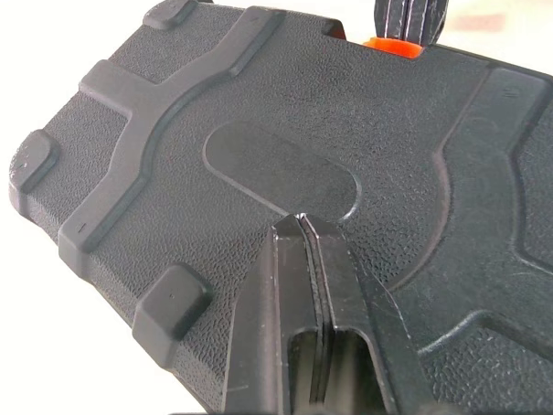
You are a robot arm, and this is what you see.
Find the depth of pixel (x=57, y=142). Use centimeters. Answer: 15.8 cm.
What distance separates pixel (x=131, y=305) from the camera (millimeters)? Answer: Somewhere near 115 mm.
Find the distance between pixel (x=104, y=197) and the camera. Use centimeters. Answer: 13.3 cm or so.
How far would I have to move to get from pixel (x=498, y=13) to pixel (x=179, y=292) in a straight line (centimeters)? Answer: The distance is about 19.9 cm.
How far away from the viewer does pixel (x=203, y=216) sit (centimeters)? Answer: 12.1 cm or so.
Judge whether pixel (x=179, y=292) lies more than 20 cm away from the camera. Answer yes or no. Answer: no
